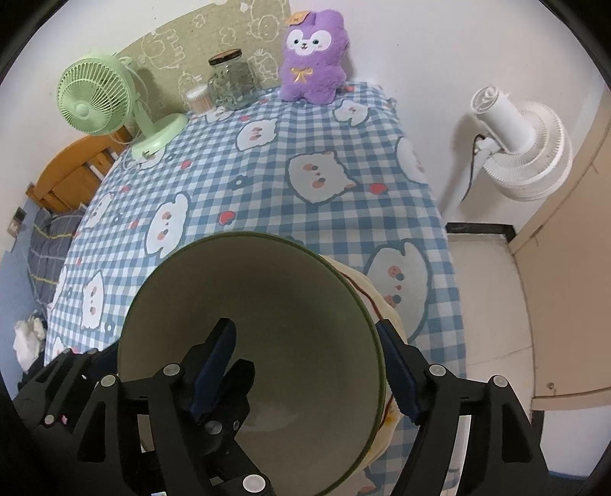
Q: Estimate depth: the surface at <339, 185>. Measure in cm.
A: approximately 28.2 centimeters
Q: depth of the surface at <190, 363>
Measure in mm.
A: approximately 73 millimeters
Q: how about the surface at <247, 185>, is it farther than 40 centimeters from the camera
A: no
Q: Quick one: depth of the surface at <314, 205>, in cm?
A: approximately 27.2 centimeters
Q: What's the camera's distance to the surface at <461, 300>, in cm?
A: approximately 86.6 centimeters
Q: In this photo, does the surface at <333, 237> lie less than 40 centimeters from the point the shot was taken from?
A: yes
